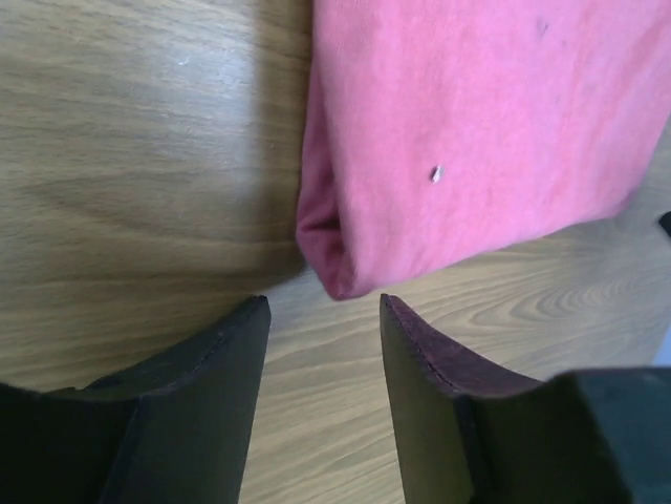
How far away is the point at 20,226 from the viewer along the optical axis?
100 mm

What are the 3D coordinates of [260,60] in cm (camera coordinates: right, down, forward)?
(-2.3, -5.8, 12.1)

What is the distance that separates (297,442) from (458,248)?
115 millimetres

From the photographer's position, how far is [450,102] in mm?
134

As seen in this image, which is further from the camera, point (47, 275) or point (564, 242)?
point (564, 242)

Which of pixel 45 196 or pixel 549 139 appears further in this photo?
pixel 549 139

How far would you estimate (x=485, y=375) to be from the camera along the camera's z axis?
0.247ft

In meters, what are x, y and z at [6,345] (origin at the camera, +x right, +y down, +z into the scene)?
(-0.088, 0.023, 0.107)

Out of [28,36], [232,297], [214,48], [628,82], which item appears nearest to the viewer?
[28,36]

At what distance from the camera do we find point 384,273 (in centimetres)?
13.4

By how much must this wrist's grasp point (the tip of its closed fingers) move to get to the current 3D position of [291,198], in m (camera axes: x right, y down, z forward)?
(-0.010, -0.037, -0.006)

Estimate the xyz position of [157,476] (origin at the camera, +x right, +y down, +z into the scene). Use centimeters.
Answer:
(-2.9, 3.5, 6.5)

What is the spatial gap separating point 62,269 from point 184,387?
64mm

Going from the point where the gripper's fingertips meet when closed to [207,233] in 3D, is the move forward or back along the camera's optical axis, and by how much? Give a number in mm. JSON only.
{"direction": "back", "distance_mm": 20}

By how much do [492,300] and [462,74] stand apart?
0.16m

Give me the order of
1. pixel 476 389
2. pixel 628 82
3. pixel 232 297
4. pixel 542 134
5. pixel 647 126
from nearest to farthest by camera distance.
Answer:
pixel 476 389, pixel 232 297, pixel 542 134, pixel 628 82, pixel 647 126

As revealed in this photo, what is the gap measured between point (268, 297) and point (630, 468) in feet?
0.43

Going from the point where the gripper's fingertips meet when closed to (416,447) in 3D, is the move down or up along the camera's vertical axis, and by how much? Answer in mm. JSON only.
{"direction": "down", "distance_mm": 22}

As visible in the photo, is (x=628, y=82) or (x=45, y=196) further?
(x=628, y=82)

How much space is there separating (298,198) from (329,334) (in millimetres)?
64

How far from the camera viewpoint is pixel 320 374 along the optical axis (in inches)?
7.22

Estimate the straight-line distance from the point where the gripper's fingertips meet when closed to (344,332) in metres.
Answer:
0.04

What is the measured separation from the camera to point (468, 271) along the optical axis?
226 millimetres

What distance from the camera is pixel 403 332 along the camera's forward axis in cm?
10.3

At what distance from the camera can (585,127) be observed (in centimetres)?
20.6

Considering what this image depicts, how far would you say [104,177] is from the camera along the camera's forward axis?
0.352ft

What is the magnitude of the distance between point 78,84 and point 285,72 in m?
0.06
